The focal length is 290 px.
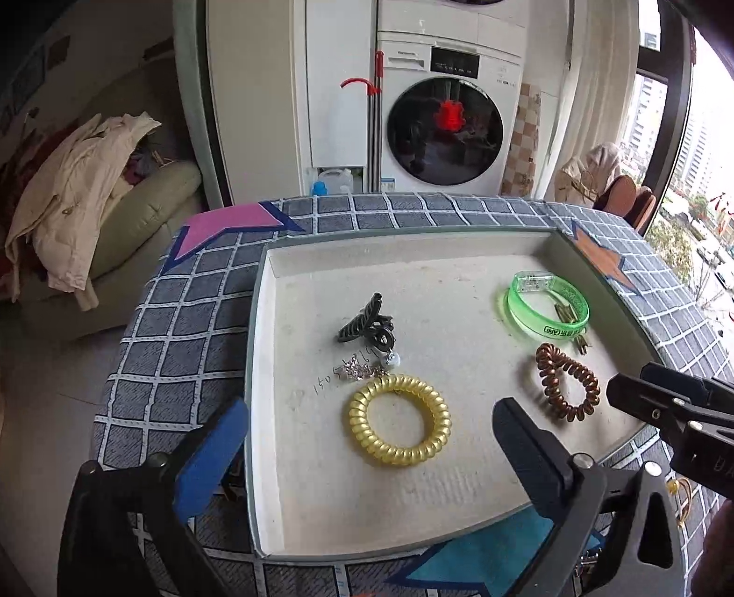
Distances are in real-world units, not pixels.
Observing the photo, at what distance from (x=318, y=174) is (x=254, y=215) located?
98.4cm

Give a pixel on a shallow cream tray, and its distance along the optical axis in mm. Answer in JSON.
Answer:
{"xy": [261, 370], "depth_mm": 156}

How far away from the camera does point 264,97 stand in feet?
2.194

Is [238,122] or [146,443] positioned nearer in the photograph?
[146,443]

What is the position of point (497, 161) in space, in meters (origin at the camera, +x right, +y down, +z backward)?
(0.587, -0.631, -1.108)

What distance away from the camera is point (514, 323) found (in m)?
0.204

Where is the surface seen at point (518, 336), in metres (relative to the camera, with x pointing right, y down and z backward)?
(0.115, 0.027, -0.196)

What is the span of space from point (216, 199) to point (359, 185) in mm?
610

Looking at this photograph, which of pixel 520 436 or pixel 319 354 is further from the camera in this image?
pixel 319 354

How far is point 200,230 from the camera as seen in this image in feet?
1.015

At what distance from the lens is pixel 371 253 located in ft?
0.792

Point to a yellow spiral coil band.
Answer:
(400, 419)

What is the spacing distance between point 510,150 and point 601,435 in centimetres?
135.2

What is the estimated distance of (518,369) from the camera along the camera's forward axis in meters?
0.176

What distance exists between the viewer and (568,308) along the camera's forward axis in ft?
0.698

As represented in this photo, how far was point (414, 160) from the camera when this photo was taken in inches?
43.44

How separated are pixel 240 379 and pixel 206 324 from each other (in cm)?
6.6

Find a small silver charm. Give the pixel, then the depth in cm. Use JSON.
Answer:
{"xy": [359, 370], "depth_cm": 17.6}

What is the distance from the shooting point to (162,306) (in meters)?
0.222

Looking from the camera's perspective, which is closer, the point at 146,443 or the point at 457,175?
the point at 146,443
